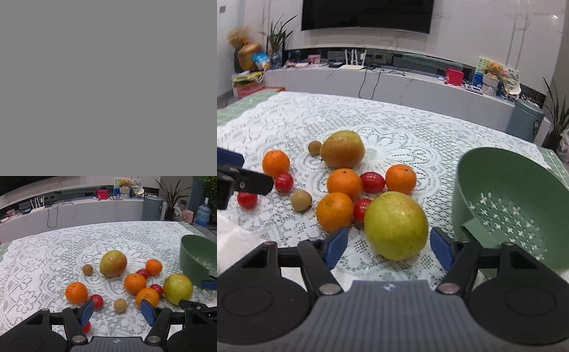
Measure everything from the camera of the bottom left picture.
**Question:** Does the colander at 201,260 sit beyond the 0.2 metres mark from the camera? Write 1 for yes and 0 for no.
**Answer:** 1

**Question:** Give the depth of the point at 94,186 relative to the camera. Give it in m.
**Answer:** 1.558

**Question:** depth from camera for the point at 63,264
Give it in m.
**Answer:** 0.354

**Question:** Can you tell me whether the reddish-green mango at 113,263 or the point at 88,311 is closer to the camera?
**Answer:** point at 88,311

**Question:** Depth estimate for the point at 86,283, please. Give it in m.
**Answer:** 0.299

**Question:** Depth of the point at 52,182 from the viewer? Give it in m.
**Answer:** 1.327

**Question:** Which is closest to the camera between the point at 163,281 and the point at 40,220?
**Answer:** point at 163,281

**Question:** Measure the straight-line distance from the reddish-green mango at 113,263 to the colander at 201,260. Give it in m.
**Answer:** 0.318

